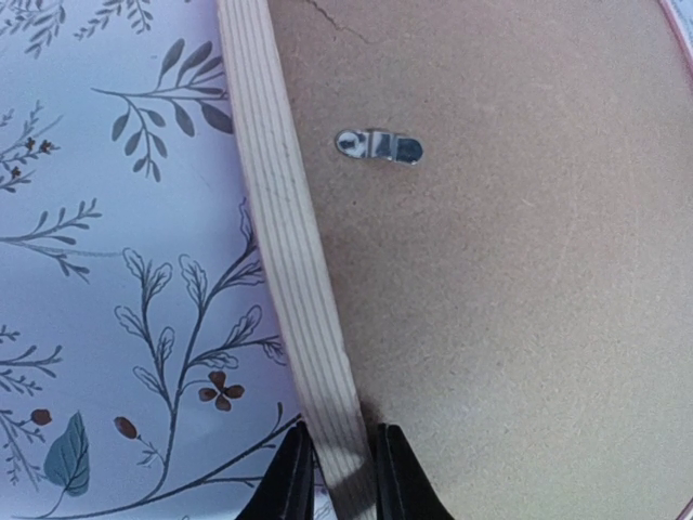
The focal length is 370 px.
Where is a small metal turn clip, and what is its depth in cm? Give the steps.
Location: (354, 143)
Edges: (335, 140), (423, 150)
Apparent span = sqrt((423 - 335)**2 + (150 - 140)**2) = 89 px
Actual span ~ 2.5 cm
Distance = focal length * actual span / apparent span = 370 * 2.5 / 89 = 10.4 cm
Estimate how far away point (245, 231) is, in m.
0.10
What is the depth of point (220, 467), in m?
0.10
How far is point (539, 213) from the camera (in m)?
0.12
